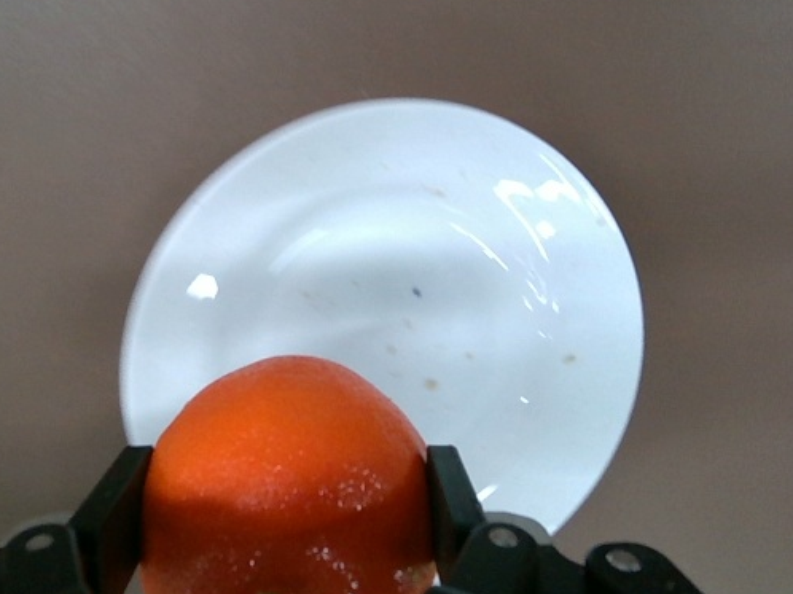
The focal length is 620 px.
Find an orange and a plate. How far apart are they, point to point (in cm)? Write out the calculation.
Orange: at (285, 500), depth ≈ 12.6 cm
Plate: at (406, 239), depth ≈ 27.2 cm
Difference across the image ≈ 6.9 cm
Depth difference = 27.2 − 12.6 = 14.6 cm
Total distance = √(difference across the image² + depth difference²) = √(6.9² + 14.6²) = 16.1 cm
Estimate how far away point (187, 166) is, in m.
0.263
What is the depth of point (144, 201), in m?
0.262
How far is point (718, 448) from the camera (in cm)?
33.7
